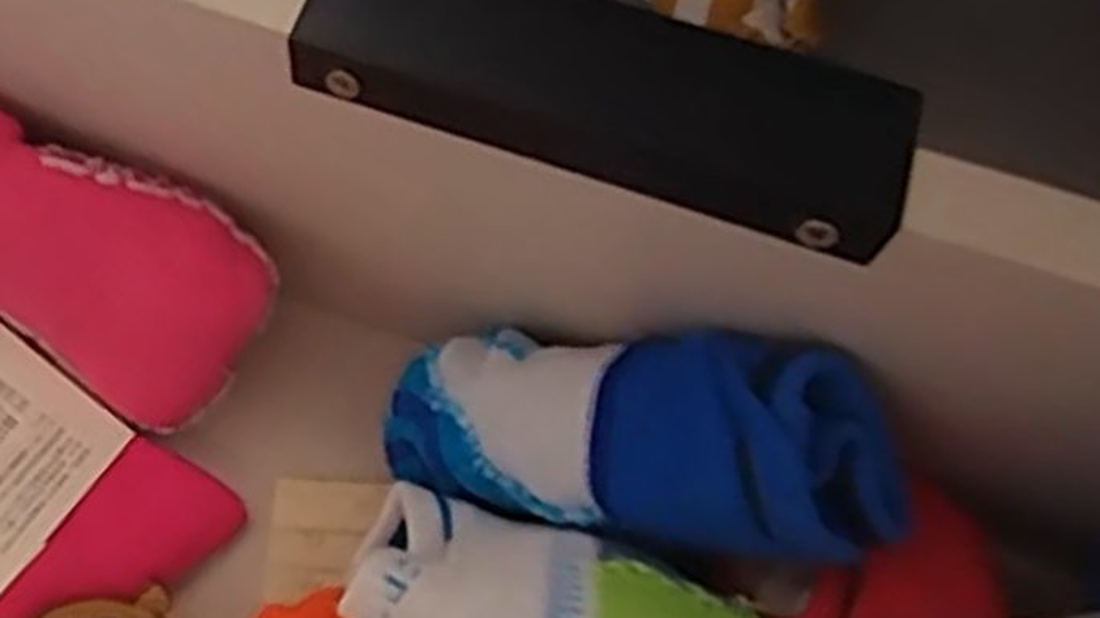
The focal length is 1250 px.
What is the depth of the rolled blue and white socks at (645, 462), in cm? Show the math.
Endpoints: (382, 426), (905, 472)
Actual size ≈ 12.8 cm
Apparent size = √((905 - 382)² + (472 - 426)²) = 525 px
Distance from the camera = focal length × actual size / apparent size = 1250 × 12.8 / 525 = 30.5 cm
